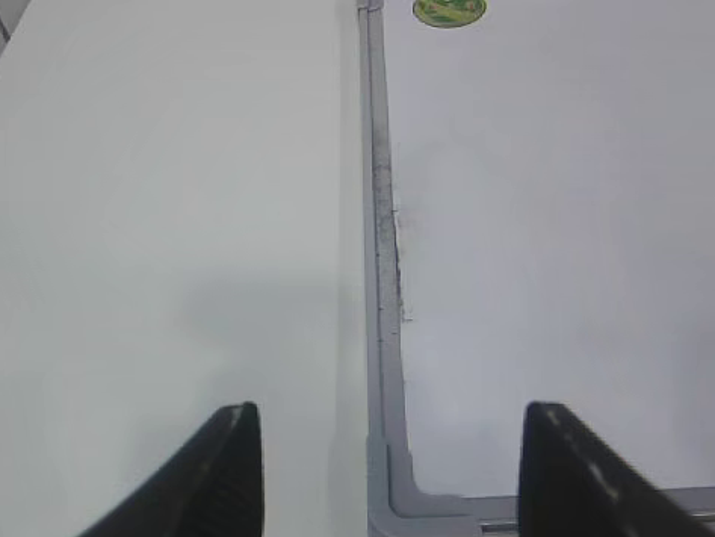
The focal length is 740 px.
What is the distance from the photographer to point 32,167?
1.634 ft

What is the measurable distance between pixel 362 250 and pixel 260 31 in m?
0.24

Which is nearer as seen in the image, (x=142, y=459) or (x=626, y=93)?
(x=142, y=459)

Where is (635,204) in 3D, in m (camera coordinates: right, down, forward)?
(0.159, -0.036, 0.422)

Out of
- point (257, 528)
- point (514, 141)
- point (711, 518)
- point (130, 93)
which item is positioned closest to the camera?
point (257, 528)

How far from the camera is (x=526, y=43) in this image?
530 mm

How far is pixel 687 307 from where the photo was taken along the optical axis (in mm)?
375

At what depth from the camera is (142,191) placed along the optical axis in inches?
18.67

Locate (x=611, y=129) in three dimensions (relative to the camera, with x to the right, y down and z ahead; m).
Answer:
(0.160, -0.087, 0.465)

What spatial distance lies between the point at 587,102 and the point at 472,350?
20.9 cm

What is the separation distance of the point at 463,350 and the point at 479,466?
2.43 inches

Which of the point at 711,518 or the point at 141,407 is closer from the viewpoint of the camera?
the point at 711,518

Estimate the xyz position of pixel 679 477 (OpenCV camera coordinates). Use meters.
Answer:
(0.139, 0.090, 0.321)

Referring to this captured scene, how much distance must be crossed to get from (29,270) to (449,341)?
0.25 meters

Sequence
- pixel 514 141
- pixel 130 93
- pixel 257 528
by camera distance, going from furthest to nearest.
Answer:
pixel 130 93 > pixel 514 141 > pixel 257 528

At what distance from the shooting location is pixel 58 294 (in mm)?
425

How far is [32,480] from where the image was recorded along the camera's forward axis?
35.3 cm

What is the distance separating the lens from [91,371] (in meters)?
0.39

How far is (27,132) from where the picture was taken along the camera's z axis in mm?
522

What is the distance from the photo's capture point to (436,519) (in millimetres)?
314

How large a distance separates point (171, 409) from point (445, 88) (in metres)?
0.28

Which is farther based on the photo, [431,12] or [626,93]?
[431,12]

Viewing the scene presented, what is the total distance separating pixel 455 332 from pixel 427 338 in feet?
0.05
